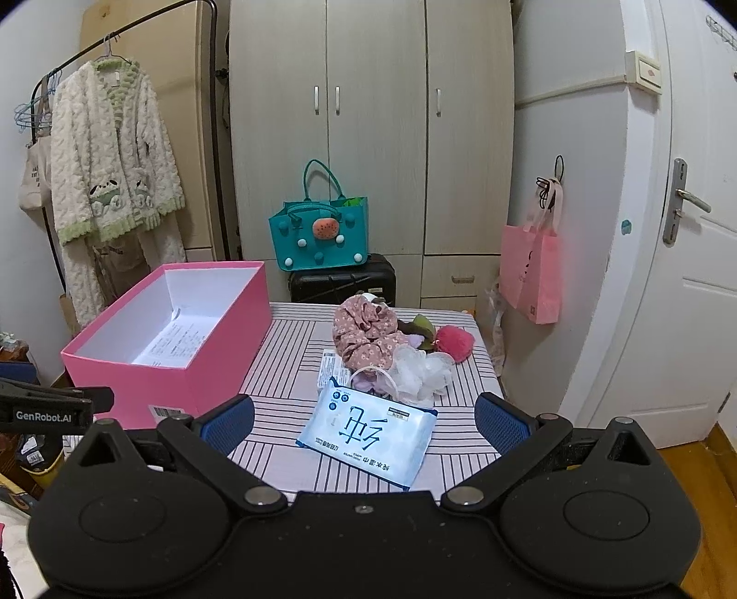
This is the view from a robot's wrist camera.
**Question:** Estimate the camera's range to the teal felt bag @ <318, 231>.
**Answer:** About 98.3cm.

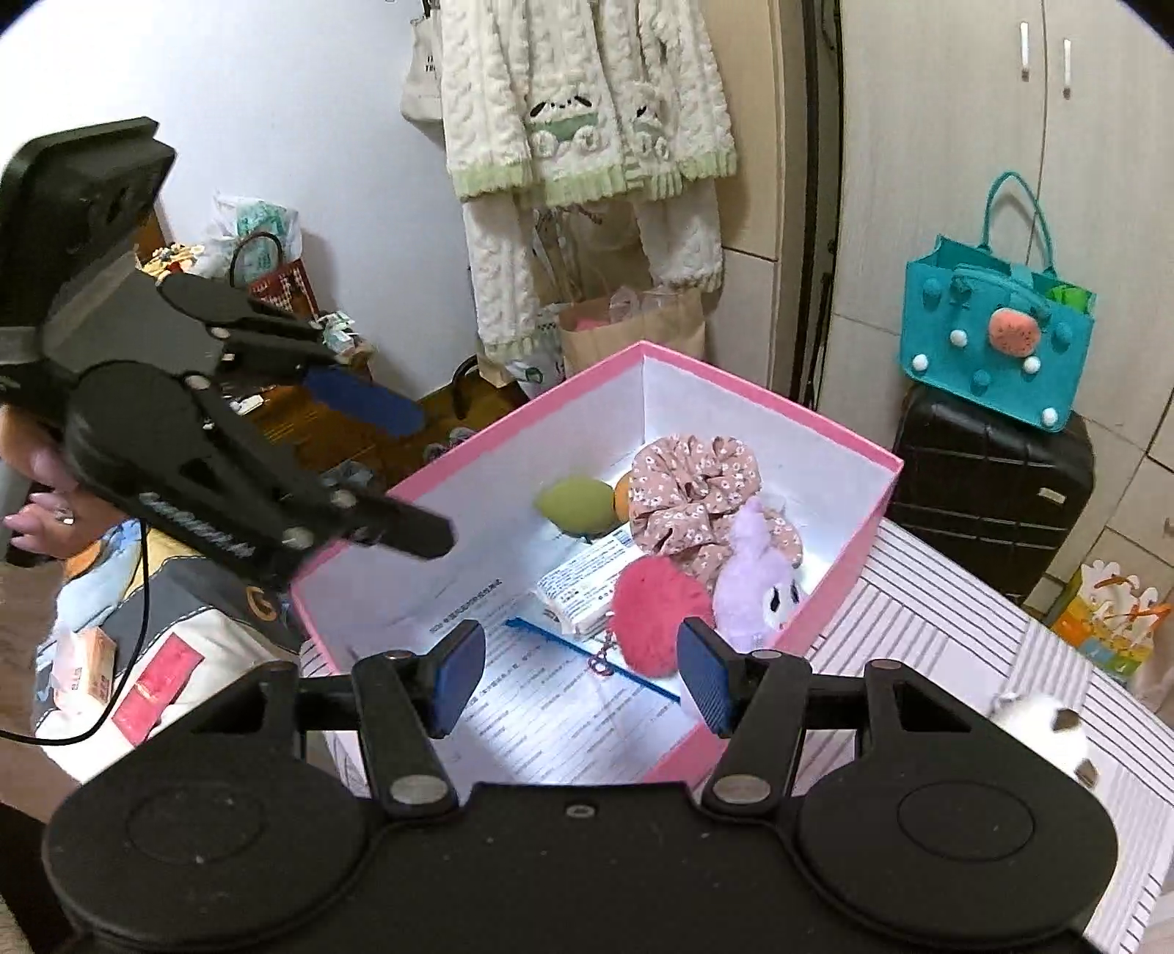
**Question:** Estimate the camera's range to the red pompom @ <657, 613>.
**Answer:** About 27.5cm.

